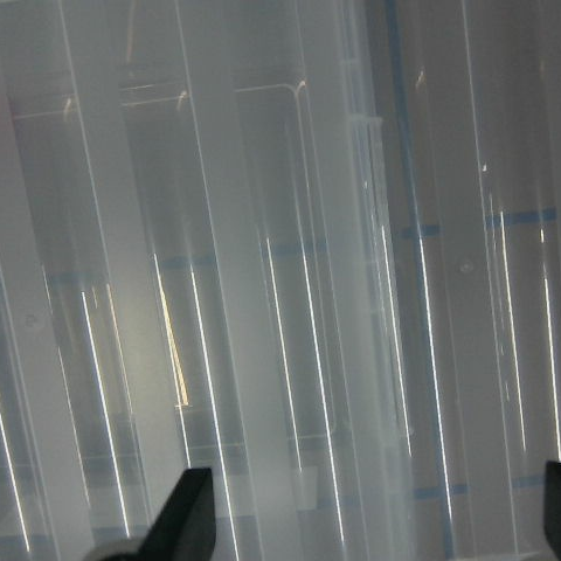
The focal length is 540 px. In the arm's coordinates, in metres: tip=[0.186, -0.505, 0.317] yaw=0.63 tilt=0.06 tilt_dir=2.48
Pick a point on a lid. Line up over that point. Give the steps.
Lid: pixel (311, 293)
Spot straight below the gripper: (356, 325)
Offset right in the picture ≈ -0.034 m
Offset up in the picture ≈ 0.035 m
Picture right, in the arm's axes = (cos(yaw), sin(yaw)) = (cos(0.63), sin(0.63)) = (0.808, 0.589)
Picture up, in the arm's axes = (-sin(yaw), cos(yaw)) = (-0.589, 0.808)
Move = offset right × picture right + offset up × picture up = -0.034 × (0.808, 0.589) + 0.035 × (-0.589, 0.808) = (-0.048, 0.008) m
Target = tip + move = (0.186, -0.505) + (-0.048, 0.008) = (0.138, -0.497) m
Length of the move = √((-0.048)² + 0.008²) = 0.049 m
Lined up before the move (within 0.02 m)? 0.049 ≥ 0.02, so no
